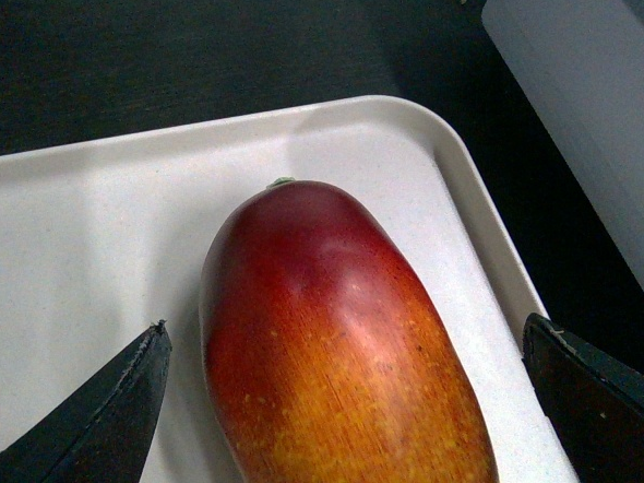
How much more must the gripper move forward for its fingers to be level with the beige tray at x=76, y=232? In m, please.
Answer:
0.063 m
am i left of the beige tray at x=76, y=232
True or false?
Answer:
false
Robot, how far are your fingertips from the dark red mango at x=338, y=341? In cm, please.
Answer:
1.2 cm
